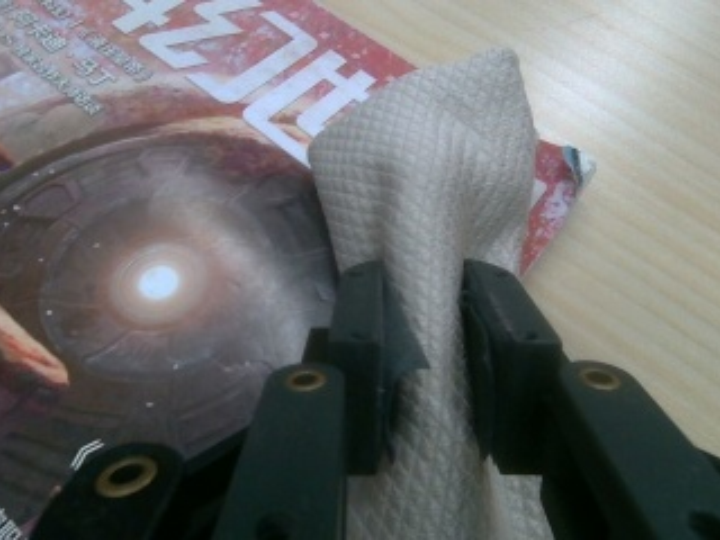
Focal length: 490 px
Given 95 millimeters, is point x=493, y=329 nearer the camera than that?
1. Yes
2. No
1

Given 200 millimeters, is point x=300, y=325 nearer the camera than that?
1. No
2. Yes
2

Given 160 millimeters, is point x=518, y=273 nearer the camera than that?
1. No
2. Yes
2

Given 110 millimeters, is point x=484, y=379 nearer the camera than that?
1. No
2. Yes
2

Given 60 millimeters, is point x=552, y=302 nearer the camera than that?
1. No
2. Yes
1

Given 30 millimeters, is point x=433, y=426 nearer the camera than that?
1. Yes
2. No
2

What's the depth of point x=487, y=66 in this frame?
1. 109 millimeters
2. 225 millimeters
1

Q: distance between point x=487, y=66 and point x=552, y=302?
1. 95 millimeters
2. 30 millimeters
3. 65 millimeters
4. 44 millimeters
3

